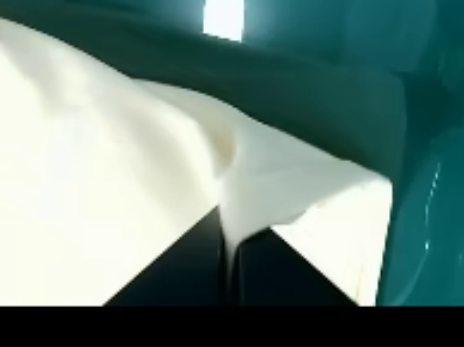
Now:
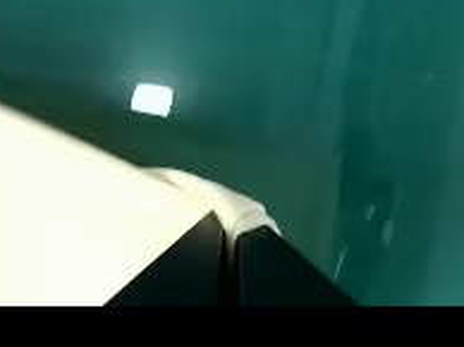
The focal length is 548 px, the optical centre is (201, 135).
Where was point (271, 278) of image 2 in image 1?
on the gripper
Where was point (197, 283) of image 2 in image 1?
on the gripper
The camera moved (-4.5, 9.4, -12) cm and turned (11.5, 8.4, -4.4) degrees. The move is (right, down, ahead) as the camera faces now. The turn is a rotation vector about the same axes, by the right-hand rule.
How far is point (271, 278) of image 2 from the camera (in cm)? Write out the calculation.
Same point in image 1: it moves with the camera, so can't triangulate
Depth ≈ 11.7 cm
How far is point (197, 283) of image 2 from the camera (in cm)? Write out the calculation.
Same point in image 1: it moves with the camera, so can't triangulate
Depth ≈ 11.4 cm
